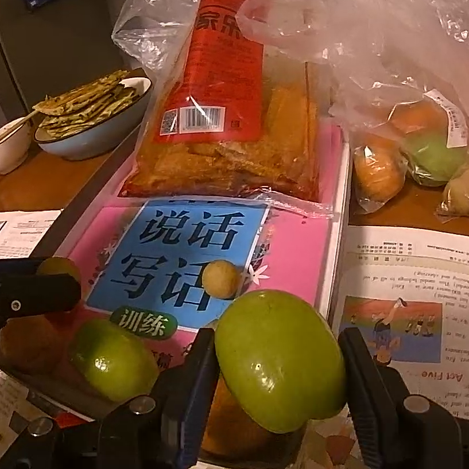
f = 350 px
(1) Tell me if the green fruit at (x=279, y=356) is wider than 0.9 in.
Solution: yep
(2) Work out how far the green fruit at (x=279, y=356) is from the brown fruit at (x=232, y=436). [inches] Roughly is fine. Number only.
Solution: 2
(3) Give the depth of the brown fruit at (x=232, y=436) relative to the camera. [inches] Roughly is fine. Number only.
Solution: 5
